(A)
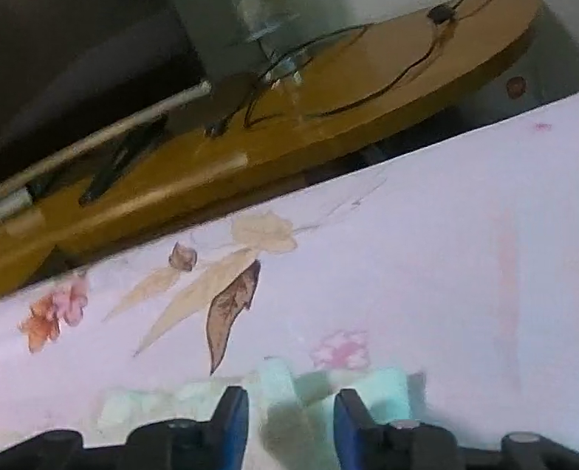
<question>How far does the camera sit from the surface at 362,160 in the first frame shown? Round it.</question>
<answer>60 centimeters</answer>
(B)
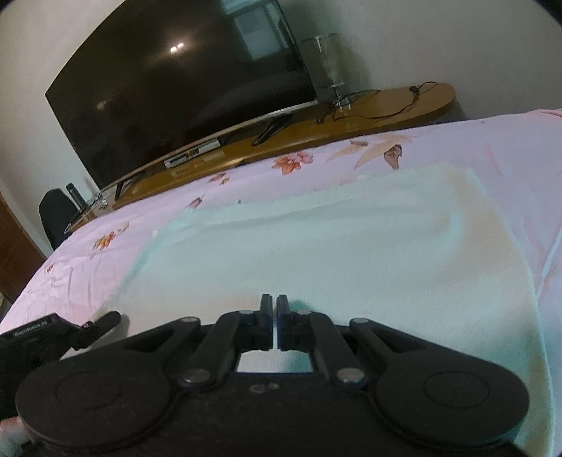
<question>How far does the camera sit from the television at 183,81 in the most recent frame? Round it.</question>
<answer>73 centimeters</answer>
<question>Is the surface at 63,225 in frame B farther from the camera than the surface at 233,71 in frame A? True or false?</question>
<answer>true</answer>
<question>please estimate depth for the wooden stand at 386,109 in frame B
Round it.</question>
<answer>66 centimeters</answer>
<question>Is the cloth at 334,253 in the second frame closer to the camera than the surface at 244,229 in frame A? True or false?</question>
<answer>true</answer>
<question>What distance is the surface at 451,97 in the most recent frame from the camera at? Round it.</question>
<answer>60 centimeters</answer>
